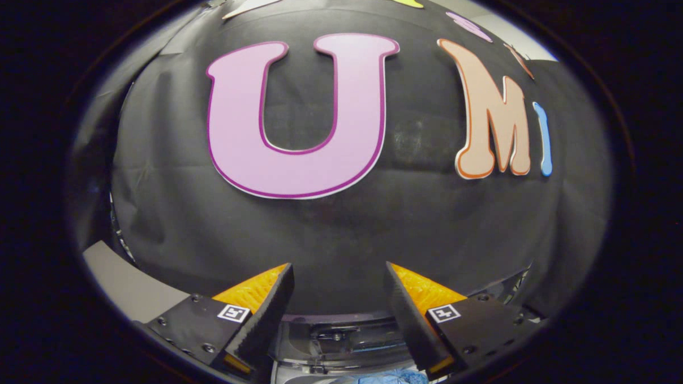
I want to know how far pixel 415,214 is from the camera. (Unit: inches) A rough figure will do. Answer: 10 in.
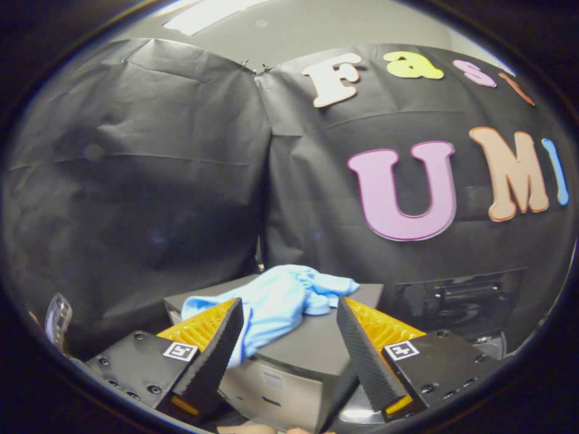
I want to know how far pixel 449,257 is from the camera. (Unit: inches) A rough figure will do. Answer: 16 in.
